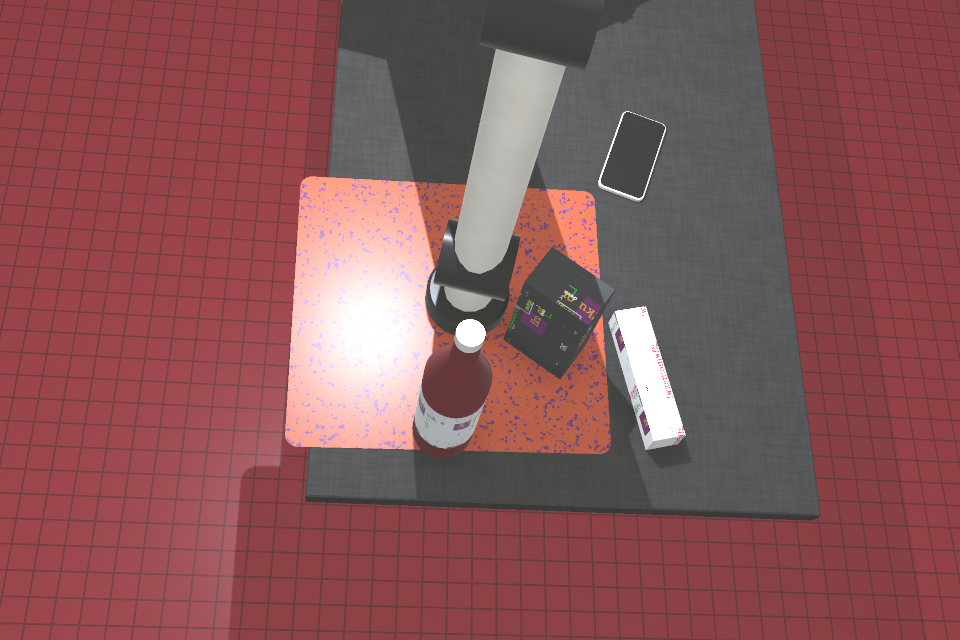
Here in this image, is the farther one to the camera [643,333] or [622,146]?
[622,146]

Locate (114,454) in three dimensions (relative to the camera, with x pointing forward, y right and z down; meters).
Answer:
(2.216, -0.748, 0.275)

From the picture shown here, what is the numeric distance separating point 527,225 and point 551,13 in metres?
0.65

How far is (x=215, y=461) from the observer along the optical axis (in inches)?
88.06

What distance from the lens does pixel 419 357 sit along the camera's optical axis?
139.8 cm

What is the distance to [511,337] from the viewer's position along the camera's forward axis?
1.40 metres

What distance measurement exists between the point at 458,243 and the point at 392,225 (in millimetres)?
230

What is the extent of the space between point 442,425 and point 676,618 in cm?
118.8

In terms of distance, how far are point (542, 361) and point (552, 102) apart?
479 millimetres

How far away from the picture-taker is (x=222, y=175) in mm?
2517

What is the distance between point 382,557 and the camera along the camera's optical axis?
2.20 metres

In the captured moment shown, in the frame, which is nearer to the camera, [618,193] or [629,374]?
[629,374]

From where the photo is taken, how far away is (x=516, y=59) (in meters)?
0.92

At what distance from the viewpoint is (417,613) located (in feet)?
7.09

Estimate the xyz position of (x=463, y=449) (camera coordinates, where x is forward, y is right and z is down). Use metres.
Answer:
(1.349, -0.021, 0.161)

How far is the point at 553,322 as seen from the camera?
1301 millimetres

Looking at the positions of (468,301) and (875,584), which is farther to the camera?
(875,584)
